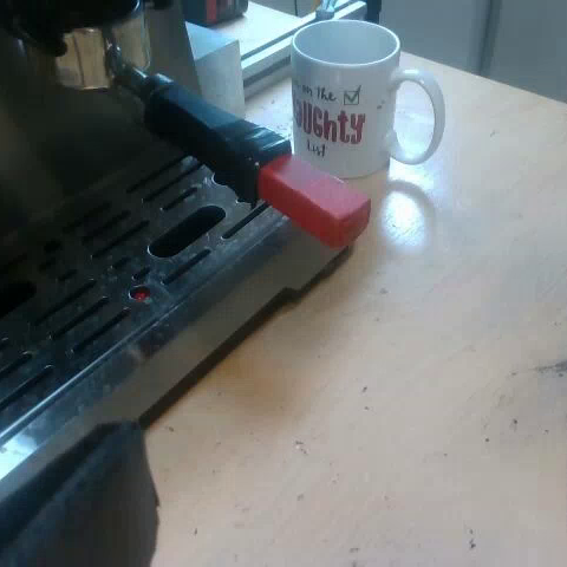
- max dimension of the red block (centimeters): 5.2
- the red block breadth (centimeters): 2.6
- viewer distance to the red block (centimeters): 28.9
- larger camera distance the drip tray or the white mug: white mug
